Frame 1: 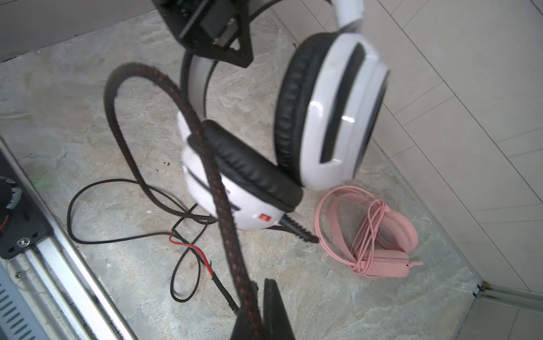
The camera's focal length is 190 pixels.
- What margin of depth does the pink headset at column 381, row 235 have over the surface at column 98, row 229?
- approximately 9.8cm
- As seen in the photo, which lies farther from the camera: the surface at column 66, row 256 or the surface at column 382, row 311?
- the surface at column 382, row 311
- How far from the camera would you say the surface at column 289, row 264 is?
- approximately 43.6cm
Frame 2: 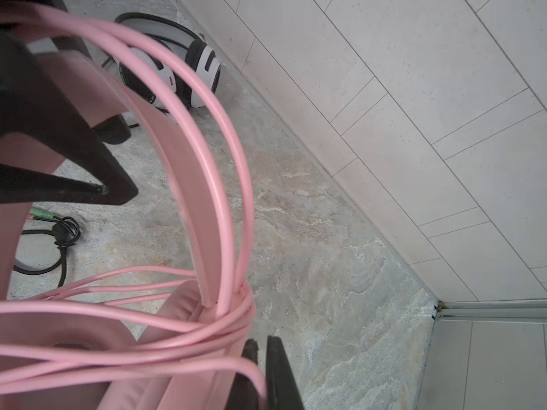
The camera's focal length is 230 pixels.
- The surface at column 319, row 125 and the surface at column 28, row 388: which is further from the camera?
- the surface at column 319, row 125
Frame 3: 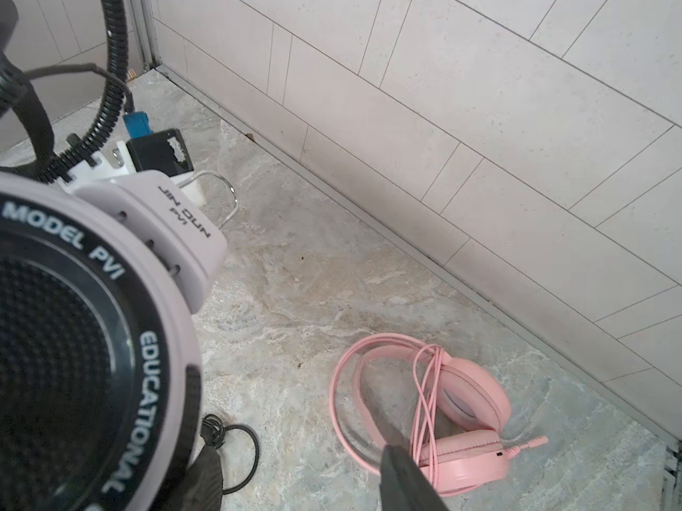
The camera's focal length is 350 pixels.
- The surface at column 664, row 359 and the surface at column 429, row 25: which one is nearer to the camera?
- the surface at column 429, row 25
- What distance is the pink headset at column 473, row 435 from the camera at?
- approximately 43.0cm
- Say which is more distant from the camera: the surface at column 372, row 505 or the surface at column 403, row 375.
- the surface at column 403, row 375
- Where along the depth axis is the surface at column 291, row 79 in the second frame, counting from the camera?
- approximately 53.3cm
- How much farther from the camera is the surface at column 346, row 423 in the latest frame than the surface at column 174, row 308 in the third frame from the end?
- 11.5cm
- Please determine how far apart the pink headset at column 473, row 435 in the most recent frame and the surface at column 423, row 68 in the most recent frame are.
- approximately 43.0cm
